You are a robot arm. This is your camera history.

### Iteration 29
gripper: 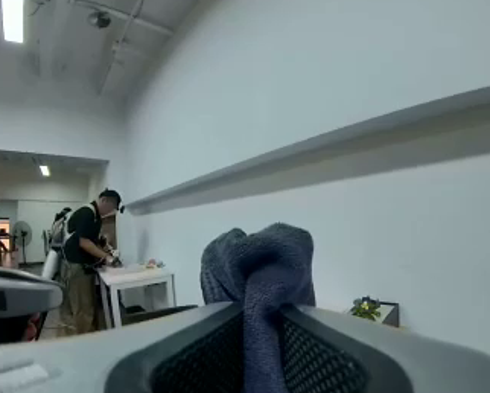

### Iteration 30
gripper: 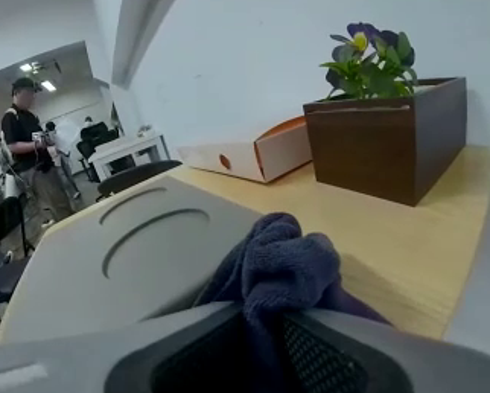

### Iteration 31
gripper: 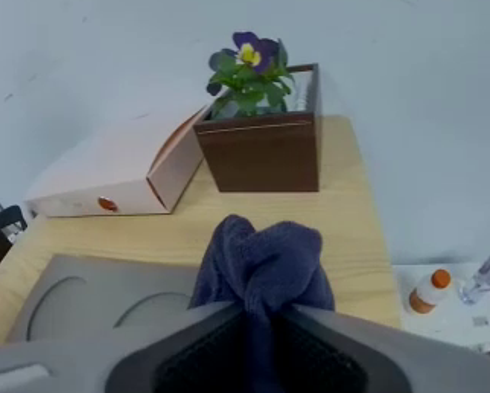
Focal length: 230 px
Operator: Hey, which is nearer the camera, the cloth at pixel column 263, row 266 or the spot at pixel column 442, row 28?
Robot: cloth at pixel column 263, row 266
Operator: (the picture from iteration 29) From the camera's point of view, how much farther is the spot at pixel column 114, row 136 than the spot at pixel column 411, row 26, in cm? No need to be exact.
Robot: 260
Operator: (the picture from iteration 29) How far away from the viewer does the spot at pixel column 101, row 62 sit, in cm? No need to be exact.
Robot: 249
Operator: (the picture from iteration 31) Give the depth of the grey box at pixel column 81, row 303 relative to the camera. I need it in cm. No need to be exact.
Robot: 16
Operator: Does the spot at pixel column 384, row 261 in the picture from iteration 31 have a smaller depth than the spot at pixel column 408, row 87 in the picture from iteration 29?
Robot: yes
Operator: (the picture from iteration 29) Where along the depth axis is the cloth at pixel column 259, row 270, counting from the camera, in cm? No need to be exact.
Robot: 10
